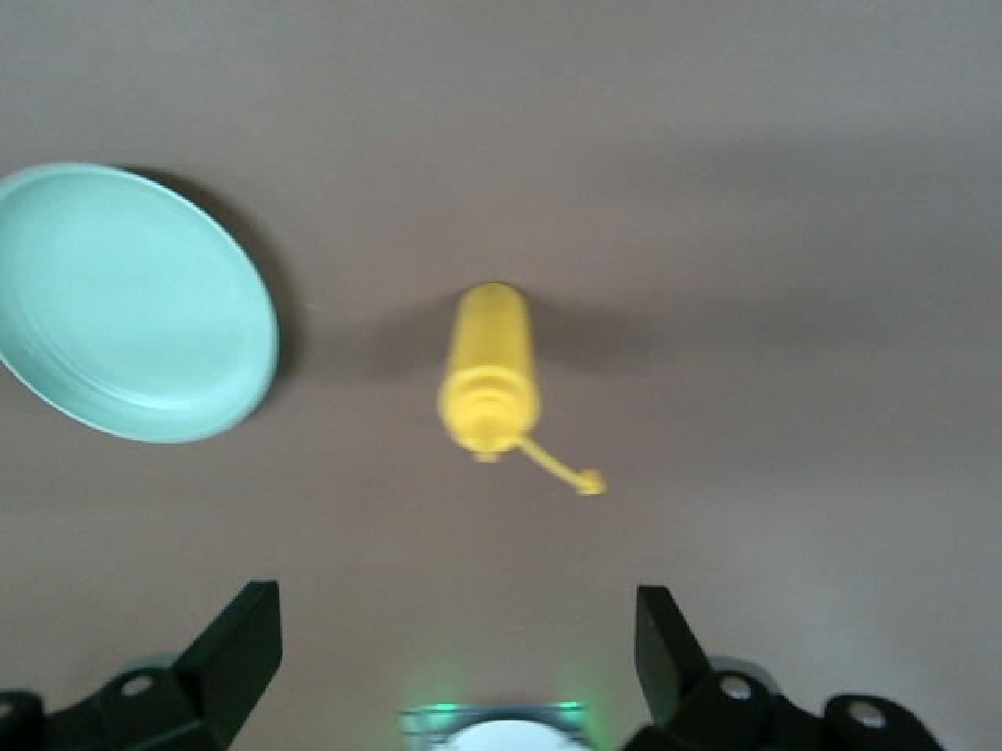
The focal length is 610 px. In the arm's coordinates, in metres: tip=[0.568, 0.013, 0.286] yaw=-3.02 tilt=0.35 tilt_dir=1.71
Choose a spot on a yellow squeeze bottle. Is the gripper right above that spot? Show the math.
Yellow squeeze bottle: pixel (489, 398)
Where the gripper would land: (480, 278)
Error right in the image ~ 0.006 m
Error up in the image ~ -0.015 m
Image right, in the arm's axes = (cos(yaw), sin(yaw)) = (cos(-3.02), sin(-3.02)) = (-0.993, -0.121)
Image up, in the arm's axes = (-sin(yaw), cos(yaw)) = (0.121, -0.993)
Move = error right * image right + error up * image up = 0.006 * (-0.993, -0.121) + (-0.015) * (0.121, -0.993) = (-0.008, 0.014) m
Goal = tip + move = (0.568, 0.013) + (-0.008, 0.014) = (0.560, 0.027) m
Distance to move = sqrt((-0.008)**2 + 0.014**2) = 0.016 m
Lined up (within 0.02 m)? 0.016 < 0.02, so yes
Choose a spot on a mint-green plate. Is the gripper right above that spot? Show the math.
Mint-green plate: pixel (136, 313)
Where the gripper would land: (480, 278)
Error right in the image ~ -0.244 m
Error up in the image ~ -0.020 m
Image right, in the arm's axes = (cos(yaw), sin(yaw)) = (cos(-3.02), sin(-3.02)) = (-0.993, -0.121)
Image up, in the arm's axes = (-sin(yaw), cos(yaw)) = (0.121, -0.993)
Move = error right * image right + error up * image up = -0.244 * (-0.993, -0.121) + (-0.020) * (0.121, -0.993) = (0.240, 0.049) m
Goal = tip + move = (0.568, 0.013) + (0.240, 0.049) = (0.808, 0.062) m
Distance to move = sqrt(0.240**2 + 0.049**2) = 0.245 m
Lined up (within 0.02 m)? 0.245 >= 0.02, so no
